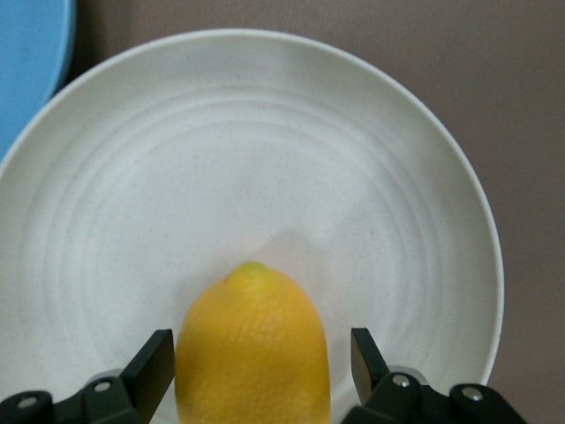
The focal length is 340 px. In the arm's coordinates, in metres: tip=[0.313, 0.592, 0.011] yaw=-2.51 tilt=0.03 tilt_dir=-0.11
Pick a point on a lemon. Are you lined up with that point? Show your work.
Lemon: pixel (253, 349)
Going straight down, the gripper lands at: (262, 337)
Gap right in the picture: about 0.000 m
Gap up in the picture: about 0.015 m, ignoring height (the point only appears below the landing spot because of the viewpoint)
Picture right, in the arm's axes = (cos(yaw), sin(yaw)) = (cos(-2.51), sin(-2.51)) = (-0.807, -0.590)
Picture up, in the arm's axes = (-sin(yaw), cos(yaw)) = (0.590, -0.807)
Move = gap right * picture right + gap up * picture up = 0.000 * (-0.807, -0.590) + 0.015 * (0.590, -0.807) = (0.009, -0.012) m
Target = tip + move = (0.313, 0.592) + (0.009, -0.012) = (0.322, 0.580) m
Distance to move = sqrt(0.009^2 + (-0.012)^2) = 0.015 m
Lined up (within 0.02 m)? 0.015 < 0.02, so yes
